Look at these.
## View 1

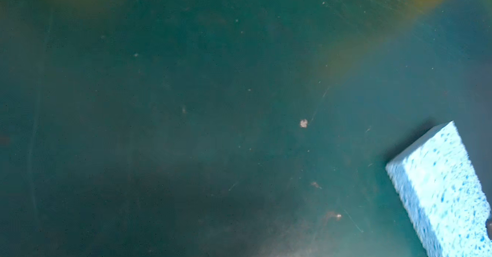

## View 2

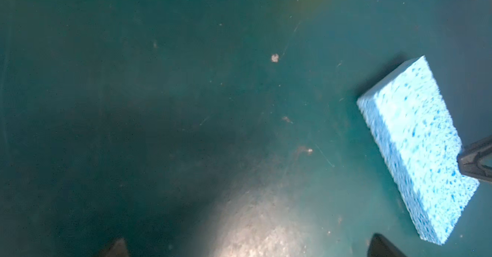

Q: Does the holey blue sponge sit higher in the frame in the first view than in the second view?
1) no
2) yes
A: 1
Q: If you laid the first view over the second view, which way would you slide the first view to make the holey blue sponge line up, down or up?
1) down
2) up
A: 2
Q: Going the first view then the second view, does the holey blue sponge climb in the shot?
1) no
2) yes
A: 2
